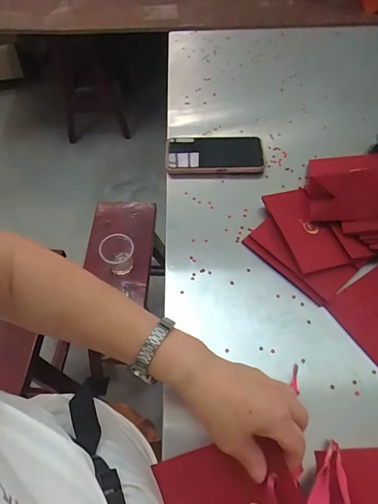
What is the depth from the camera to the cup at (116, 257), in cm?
75.2
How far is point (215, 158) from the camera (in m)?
0.574
